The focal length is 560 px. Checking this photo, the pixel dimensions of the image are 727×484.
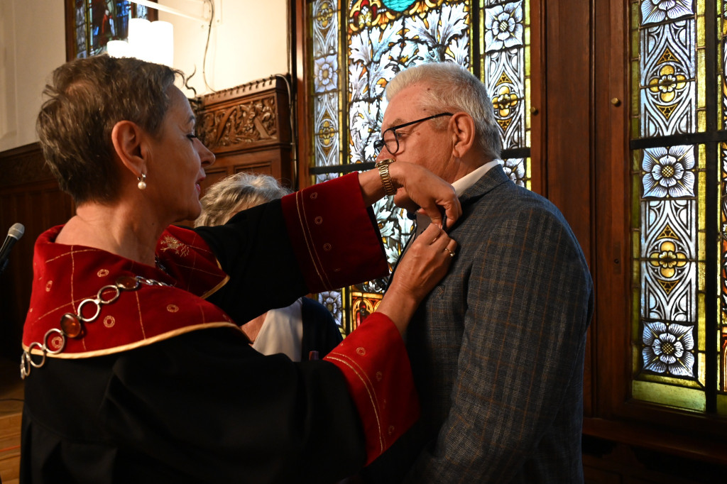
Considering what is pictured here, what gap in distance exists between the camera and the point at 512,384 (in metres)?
1.15

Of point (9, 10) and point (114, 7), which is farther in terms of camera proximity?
point (9, 10)

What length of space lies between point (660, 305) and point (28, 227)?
22.9ft

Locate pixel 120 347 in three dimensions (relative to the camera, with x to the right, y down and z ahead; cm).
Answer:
(-41, 18, 94)

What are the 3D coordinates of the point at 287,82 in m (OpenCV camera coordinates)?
(-0.51, -1.07, 3.75)

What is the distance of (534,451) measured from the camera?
3.91 ft

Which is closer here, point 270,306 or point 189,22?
point 270,306

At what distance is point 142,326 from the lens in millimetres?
952

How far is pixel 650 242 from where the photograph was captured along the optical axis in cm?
230

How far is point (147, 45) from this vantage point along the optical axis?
4.18 m

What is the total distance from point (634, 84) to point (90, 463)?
2340 mm

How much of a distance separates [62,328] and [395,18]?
279 cm

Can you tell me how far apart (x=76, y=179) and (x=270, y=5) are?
10.3 ft

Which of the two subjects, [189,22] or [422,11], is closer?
[422,11]

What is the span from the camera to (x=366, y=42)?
3.40 meters

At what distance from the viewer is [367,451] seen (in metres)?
1.06

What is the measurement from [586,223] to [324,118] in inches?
74.2

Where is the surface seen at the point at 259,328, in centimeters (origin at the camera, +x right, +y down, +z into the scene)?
(-39, 33, 212)

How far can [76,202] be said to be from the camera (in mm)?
1165

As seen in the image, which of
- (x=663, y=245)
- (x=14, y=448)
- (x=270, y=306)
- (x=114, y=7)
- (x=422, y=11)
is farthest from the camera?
(x=114, y=7)

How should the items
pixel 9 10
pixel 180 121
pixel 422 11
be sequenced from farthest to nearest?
pixel 9 10, pixel 422 11, pixel 180 121

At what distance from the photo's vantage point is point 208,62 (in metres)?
4.37

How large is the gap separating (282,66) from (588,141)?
221 cm
